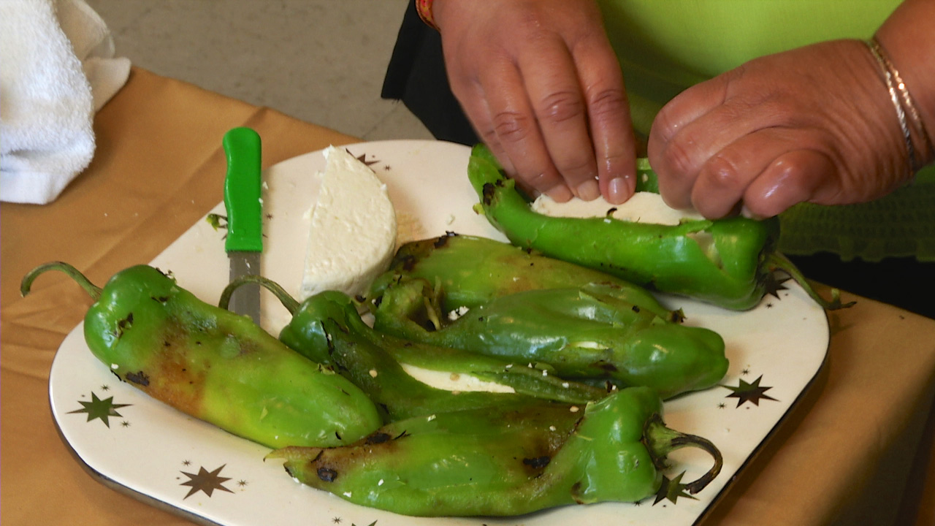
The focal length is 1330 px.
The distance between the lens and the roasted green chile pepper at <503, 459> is 512 millimeters.
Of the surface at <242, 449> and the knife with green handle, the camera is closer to the surface at <242, 449>.
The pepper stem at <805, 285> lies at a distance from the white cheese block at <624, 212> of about 86 millimeters.
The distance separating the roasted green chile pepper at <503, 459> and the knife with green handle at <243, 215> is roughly 195 millimeters.
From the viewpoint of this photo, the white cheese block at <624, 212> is 600 millimeters away.
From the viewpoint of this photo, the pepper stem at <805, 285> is 576 millimeters away.
